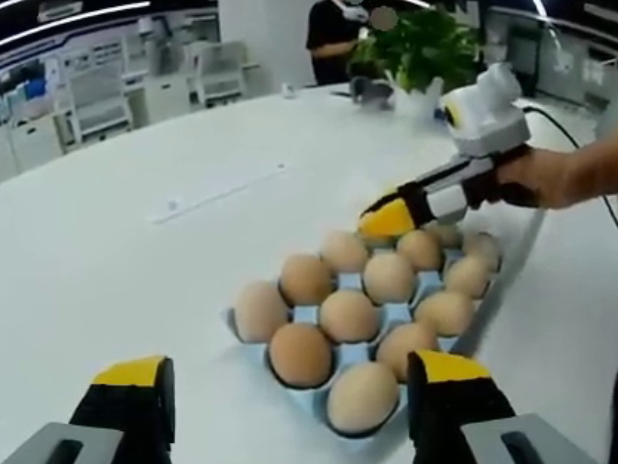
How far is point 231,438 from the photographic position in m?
0.177

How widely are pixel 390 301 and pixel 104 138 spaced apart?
2.456 m

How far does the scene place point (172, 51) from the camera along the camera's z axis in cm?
267.6

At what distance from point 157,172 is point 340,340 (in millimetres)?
492

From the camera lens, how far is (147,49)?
100.91 inches

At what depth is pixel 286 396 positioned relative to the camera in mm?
207

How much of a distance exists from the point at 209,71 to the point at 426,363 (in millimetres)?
2850

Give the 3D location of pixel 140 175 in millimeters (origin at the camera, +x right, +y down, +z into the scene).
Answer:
(-322, -105, 533)

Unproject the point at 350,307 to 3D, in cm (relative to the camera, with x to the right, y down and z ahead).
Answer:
(2.9, 5.2, 21.1)

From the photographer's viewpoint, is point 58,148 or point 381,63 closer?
point 381,63

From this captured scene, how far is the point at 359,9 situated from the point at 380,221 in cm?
157.1

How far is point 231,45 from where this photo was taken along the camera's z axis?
2.428 metres

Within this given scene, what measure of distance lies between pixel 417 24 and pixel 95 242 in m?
0.842

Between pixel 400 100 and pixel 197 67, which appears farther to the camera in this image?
pixel 197 67

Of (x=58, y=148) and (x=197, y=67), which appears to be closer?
(x=58, y=148)

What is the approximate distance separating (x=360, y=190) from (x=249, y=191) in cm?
16.6

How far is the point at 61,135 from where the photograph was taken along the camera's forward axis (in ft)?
5.803

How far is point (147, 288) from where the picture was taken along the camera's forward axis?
11.57 inches

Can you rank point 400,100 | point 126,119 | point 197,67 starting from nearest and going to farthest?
point 400,100, point 126,119, point 197,67

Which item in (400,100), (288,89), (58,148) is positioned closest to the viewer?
(400,100)

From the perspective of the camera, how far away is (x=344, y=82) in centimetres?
146.3

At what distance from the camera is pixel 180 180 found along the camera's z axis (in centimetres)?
51.0

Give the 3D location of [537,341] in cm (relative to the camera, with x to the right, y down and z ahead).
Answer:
(21.2, 10.4, 22.2)
